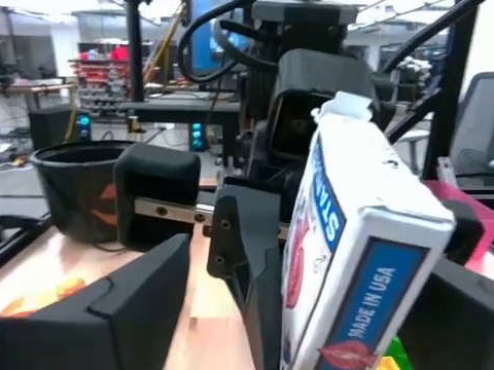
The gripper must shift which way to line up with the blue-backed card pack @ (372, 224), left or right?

Right, as far as I can tell.

